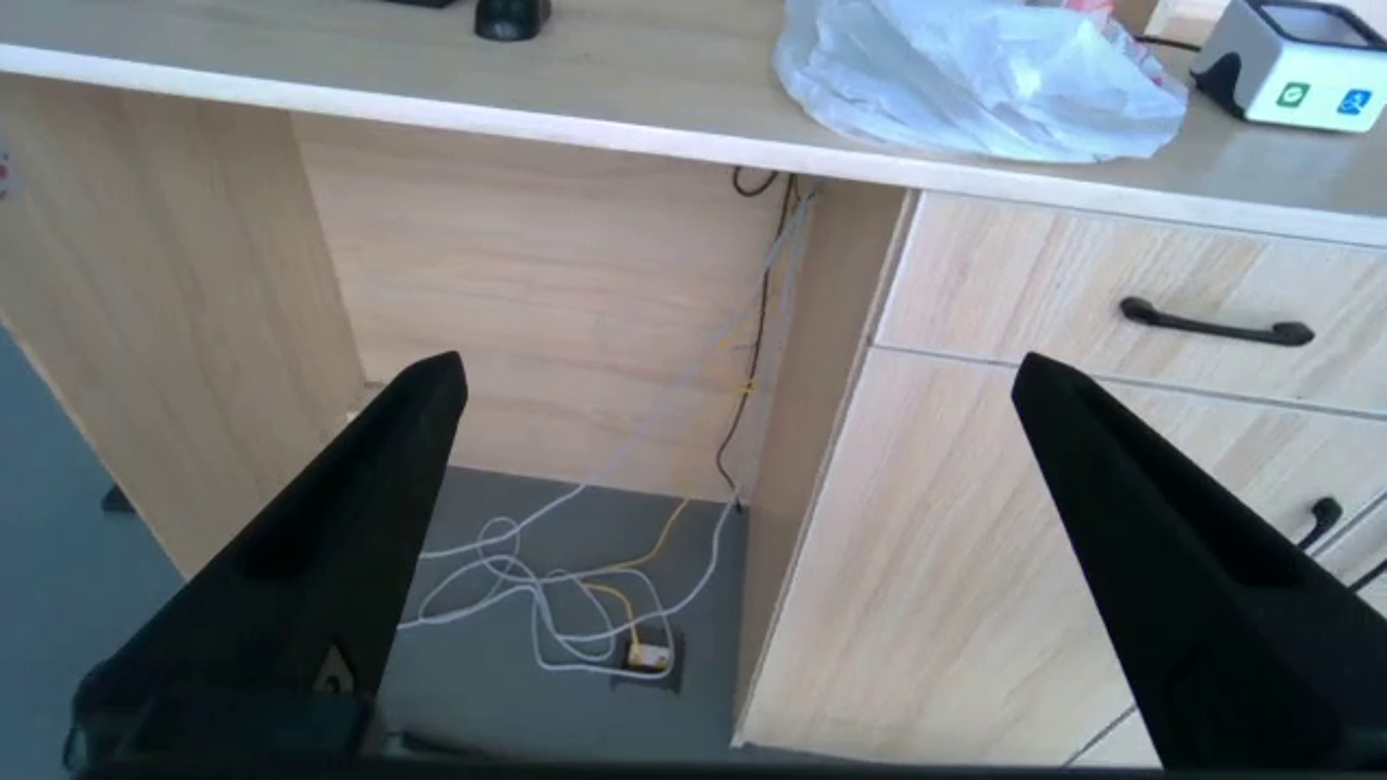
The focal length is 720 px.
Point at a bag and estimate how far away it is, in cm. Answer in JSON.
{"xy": [1008, 79], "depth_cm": 37.2}
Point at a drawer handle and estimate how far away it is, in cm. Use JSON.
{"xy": [1288, 334], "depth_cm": 48.4}
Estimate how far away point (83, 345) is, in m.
0.704
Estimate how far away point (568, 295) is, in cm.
107.2
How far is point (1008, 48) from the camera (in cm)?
36.1
